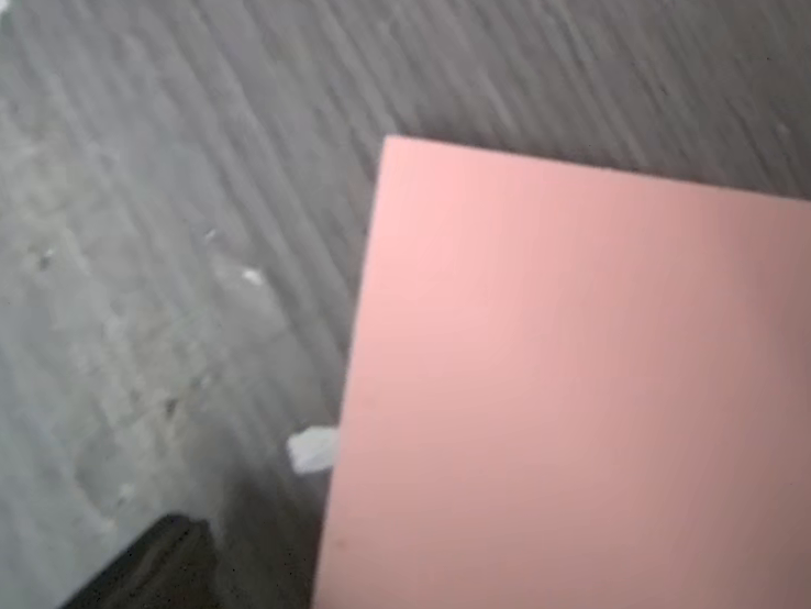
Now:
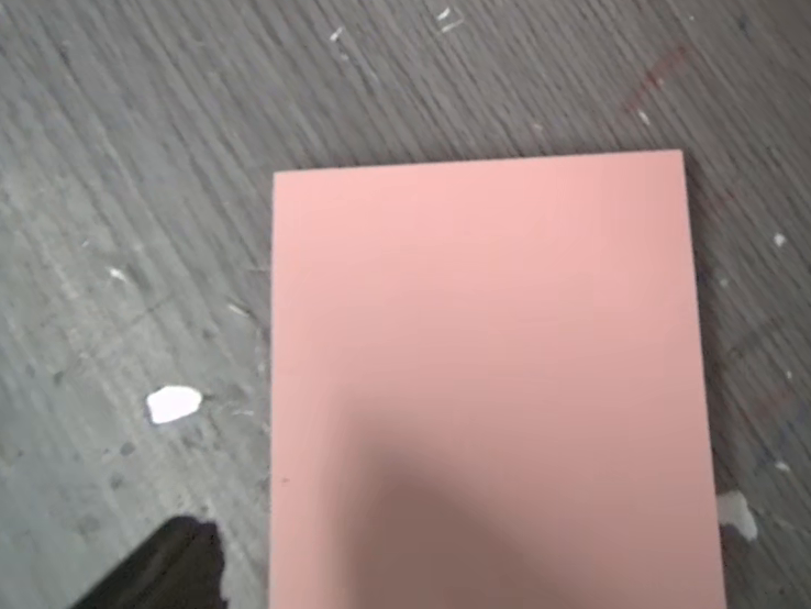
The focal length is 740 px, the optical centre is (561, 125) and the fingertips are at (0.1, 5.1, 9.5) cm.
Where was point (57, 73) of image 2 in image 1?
[178, 4]
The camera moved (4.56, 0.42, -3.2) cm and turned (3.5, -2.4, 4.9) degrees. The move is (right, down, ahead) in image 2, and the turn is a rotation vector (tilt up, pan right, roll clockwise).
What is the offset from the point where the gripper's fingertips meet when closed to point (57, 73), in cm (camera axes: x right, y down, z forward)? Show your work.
In image 1: (178, 4)
Lens distortion: small
Without the rotation = (178, 4) rotated by (-3.5, 2.4, -4.9) degrees = (212, 83)
Parallax in x = 212 - 57 = 155 px
Pixels from centre = 212 - 561 = -349 px
Depth = (focal length · move right - pixels from centre · move ahead) / parallax = (740 · 4.56 - (-349) · (-3.2)) / 155 = (3374.4 - 1116.8) / 155 = 2257.6 / 155 = 14.6 cm
Right of the camera = (x - centre x) · depth / focal length = (57 - 561) · 14.6 / 740 = -9.9 cm
Down from the camera = (y - centre y) · depth / focal length = (73 - 125) · 14.6 / 740 = -1.0 cm
From the fingertips = (right, down, depth) - fingertips = (-9.9, -1.0, 14.6) - (0.1, 5.1, 9.5) = (-10.0, -6.1, 5.1) cm
Would the fingertips close on that exact spot? no
